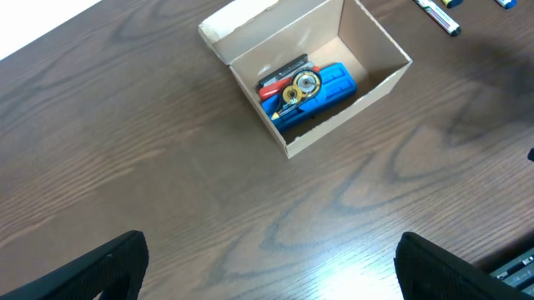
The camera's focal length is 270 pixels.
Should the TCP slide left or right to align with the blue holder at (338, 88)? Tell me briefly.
Right, I think.

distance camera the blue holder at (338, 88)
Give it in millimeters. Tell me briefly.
Maybe 417 mm.

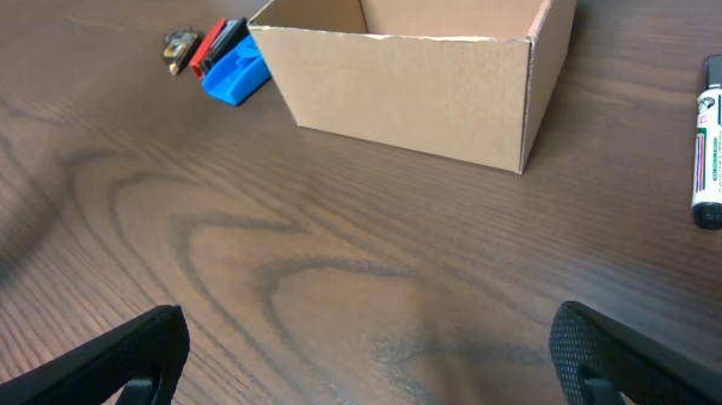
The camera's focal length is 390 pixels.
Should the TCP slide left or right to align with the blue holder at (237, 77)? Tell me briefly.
Left, I think.

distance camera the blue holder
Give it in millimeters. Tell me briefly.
Maybe 389 mm.

